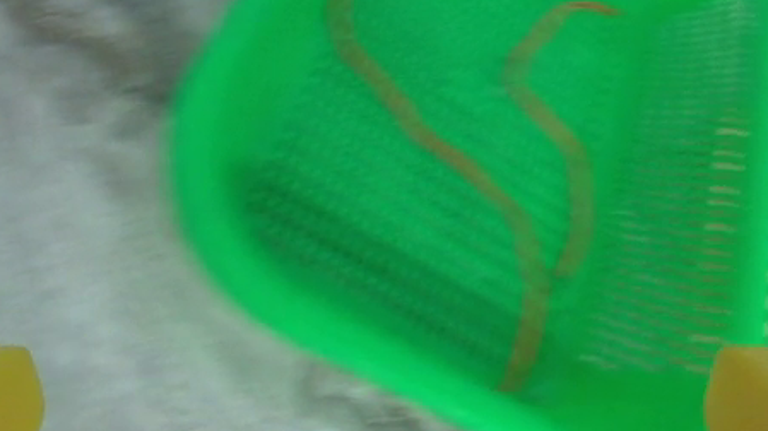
**Question:** How far in front of the tool tip does the green basket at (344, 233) sit along the approach axis, ignoring sideways offset? Answer in a sentence.
**Answer:** That'd be 20.2 cm.

**Question:** Please check if the fingers are aligned to the green basket within 5 cm.
**Answer:** no

